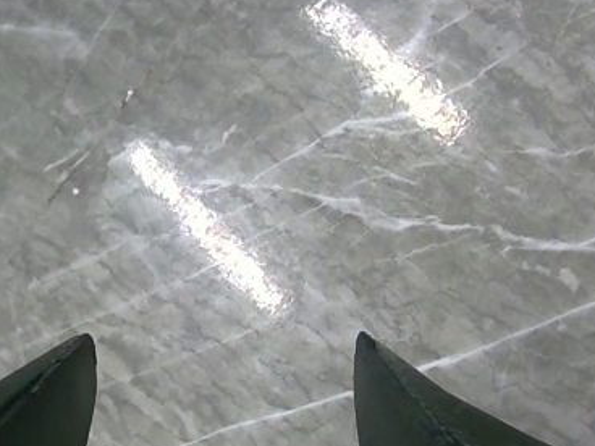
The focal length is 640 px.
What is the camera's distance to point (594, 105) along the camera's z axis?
0.247m

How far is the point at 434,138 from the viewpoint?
26.5 cm

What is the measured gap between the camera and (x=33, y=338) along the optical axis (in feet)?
1.079

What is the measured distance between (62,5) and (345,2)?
5.86 inches

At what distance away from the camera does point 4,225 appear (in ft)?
1.101

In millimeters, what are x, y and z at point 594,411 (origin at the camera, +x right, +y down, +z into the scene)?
(112, 71, 244)

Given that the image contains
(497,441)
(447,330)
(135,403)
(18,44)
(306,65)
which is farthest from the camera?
(18,44)

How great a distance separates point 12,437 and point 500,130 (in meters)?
0.217

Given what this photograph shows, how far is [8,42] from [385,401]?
30.8 centimetres

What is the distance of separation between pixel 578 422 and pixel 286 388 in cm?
11.8

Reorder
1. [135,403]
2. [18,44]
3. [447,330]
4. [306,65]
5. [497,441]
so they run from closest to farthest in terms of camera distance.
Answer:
[497,441] → [447,330] → [306,65] → [135,403] → [18,44]

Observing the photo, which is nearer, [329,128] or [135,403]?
[329,128]

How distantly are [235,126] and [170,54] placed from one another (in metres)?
0.049

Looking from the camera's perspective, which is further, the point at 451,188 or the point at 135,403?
the point at 135,403

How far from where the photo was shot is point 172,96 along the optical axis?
0.995 feet

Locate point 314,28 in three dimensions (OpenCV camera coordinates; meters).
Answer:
(0.007, -0.083, 0.282)

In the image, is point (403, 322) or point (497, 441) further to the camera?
point (403, 322)

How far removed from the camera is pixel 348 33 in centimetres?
27.7

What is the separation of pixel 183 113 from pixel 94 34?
0.066 metres

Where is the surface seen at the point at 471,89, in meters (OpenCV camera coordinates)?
(0.068, -0.052, 0.261)

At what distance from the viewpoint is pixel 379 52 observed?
273 millimetres

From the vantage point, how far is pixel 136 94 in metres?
0.310

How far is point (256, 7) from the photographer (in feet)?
0.953
